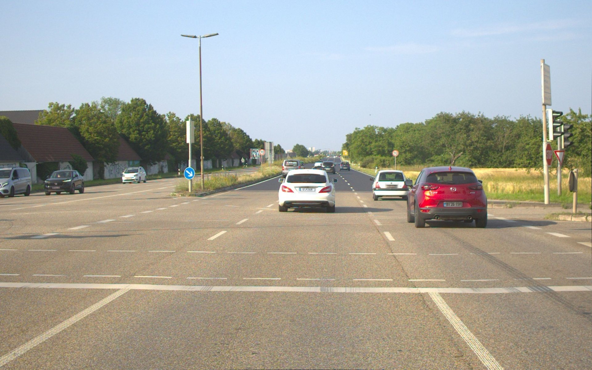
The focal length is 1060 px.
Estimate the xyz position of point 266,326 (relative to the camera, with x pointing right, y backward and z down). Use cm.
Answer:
(-27, -1056, 145)

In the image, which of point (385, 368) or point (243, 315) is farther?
point (243, 315)

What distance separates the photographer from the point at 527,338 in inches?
392

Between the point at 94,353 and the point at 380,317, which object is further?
the point at 380,317

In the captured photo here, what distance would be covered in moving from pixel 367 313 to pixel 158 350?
3.12 m

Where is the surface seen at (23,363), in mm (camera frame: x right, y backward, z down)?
(-2136, -8340, 1428)

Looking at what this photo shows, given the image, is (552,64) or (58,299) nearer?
(58,299)

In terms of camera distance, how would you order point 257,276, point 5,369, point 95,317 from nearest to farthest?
1. point 5,369
2. point 95,317
3. point 257,276

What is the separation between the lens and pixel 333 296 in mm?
13016

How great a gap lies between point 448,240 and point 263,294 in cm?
1067

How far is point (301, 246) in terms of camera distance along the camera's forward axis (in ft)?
69.2

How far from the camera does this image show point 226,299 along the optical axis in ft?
41.2

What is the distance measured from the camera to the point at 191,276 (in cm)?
1521

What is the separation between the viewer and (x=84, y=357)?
871cm

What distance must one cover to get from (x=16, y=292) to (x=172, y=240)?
9.41 meters

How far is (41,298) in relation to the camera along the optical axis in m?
12.5

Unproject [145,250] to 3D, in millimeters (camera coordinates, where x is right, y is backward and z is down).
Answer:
(-2763, -19578, 1274)

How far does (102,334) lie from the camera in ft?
32.5

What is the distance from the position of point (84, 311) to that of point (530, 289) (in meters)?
5.86

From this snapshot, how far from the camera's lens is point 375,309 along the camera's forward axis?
38.8 feet

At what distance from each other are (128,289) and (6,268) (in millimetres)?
3301

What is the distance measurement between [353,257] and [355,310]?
22.5ft

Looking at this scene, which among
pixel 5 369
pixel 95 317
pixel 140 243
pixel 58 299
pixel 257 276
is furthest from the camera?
pixel 140 243
